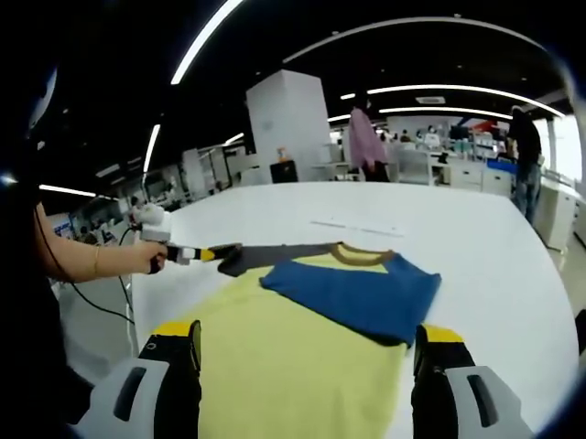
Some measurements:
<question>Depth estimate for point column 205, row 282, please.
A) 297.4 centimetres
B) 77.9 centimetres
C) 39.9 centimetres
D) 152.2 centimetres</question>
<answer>C</answer>
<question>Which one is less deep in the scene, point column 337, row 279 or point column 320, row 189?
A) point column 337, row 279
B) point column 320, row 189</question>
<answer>A</answer>
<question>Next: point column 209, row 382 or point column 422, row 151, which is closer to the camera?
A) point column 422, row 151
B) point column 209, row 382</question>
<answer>B</answer>
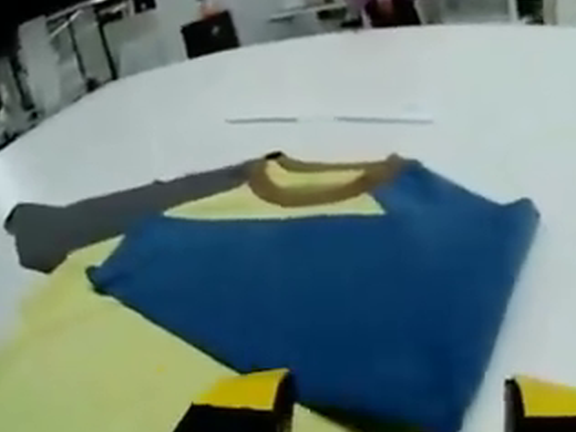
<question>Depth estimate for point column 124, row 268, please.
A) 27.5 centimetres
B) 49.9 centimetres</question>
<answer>A</answer>
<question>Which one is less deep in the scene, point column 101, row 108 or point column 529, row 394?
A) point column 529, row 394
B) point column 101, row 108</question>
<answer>A</answer>
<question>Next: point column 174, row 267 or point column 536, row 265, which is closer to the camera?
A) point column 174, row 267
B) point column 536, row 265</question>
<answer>B</answer>
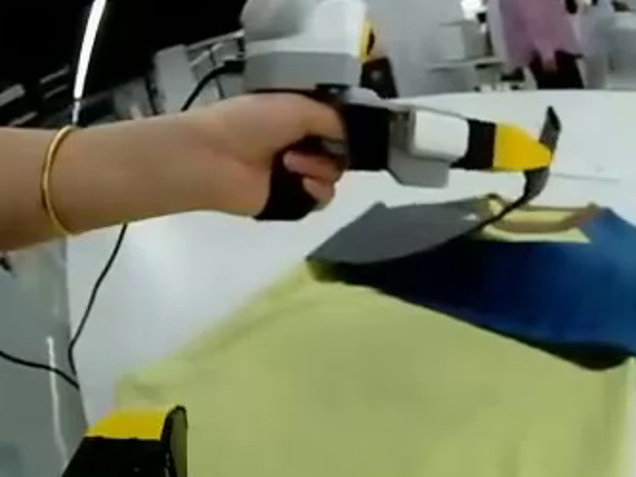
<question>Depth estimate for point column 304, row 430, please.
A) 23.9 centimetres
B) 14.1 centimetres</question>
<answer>A</answer>
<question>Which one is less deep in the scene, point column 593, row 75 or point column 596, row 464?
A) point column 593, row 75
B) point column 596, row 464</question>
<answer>B</answer>
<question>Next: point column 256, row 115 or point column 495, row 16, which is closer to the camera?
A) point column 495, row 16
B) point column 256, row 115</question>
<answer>B</answer>
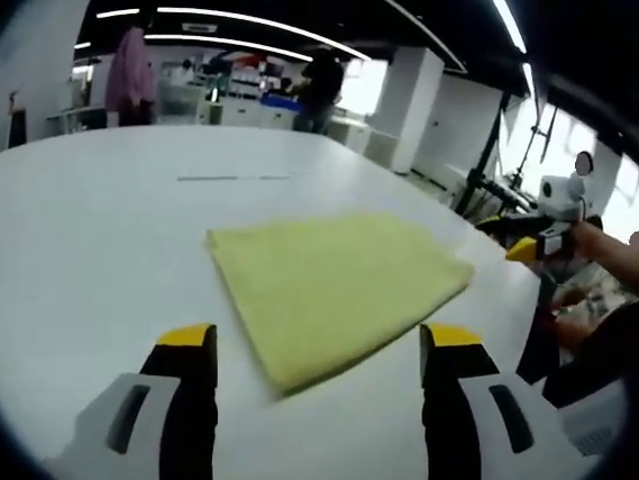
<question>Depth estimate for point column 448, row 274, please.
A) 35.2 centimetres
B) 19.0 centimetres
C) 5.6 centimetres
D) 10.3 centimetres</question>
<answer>A</answer>
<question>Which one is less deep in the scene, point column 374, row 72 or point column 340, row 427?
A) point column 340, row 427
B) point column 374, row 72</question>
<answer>A</answer>
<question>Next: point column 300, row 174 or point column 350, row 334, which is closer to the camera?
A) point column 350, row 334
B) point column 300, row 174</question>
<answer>A</answer>
